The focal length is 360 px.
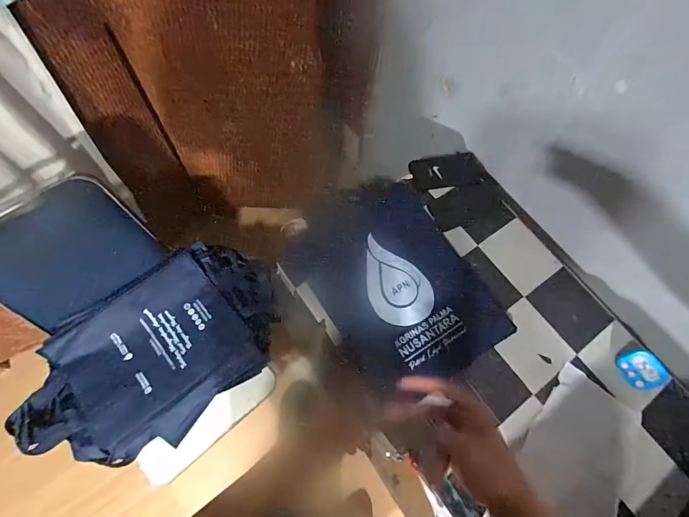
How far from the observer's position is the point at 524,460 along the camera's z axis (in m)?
0.66

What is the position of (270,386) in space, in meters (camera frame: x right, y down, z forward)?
(-0.210, 0.360, 1.010)

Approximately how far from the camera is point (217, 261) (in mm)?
1041

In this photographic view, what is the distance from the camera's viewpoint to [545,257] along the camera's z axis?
78.2cm

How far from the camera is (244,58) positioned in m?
1.15

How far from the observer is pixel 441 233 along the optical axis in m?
0.80

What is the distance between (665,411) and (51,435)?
51.39 inches

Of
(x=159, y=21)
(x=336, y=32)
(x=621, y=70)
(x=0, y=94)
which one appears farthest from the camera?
(x=336, y=32)

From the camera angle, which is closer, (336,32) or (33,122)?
(33,122)

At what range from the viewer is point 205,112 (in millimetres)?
1212

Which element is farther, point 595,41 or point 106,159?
point 106,159

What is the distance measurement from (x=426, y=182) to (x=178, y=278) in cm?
70.4

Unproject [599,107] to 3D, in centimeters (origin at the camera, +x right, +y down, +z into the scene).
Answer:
(46.3, -27.4, 66.7)

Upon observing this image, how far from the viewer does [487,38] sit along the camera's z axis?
31.97 inches

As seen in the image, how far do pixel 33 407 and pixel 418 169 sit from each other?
105.4 cm

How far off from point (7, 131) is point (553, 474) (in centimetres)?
125.8

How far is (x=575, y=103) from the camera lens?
2.254 ft

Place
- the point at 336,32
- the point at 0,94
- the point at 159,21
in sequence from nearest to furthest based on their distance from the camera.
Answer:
the point at 0,94 → the point at 159,21 → the point at 336,32

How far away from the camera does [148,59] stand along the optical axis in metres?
1.03

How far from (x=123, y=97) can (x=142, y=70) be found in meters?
0.09

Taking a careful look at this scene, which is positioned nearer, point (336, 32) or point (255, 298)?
point (255, 298)

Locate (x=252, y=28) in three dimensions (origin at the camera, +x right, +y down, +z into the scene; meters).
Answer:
(-0.281, -0.701, 1.099)

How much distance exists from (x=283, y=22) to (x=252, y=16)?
0.307ft
